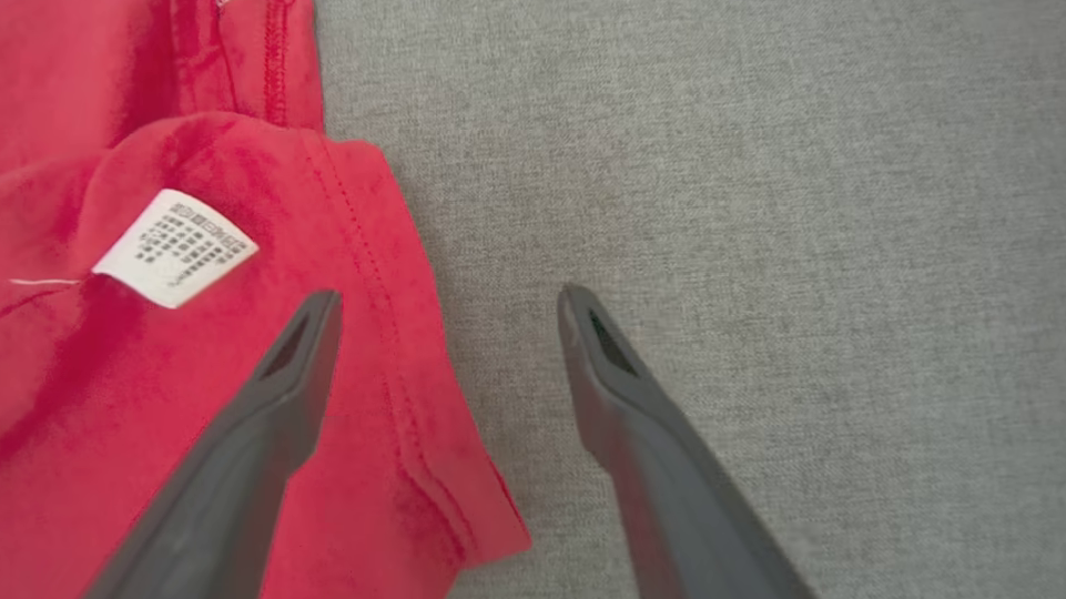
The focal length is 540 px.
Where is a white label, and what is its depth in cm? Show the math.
Position in the image: (173, 249)
Edges: (143, 295), (216, 212)
Size in pixels = √((216 − 143)² + (295 − 212)²) = 111 px
True size ≈ 2.5 cm
Depth = focal length × true size ÷ size in pixels = 540 × 2.5 ÷ 111 = 12.2 cm
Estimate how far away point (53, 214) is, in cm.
12.5
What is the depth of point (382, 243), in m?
0.141
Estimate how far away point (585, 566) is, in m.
0.137
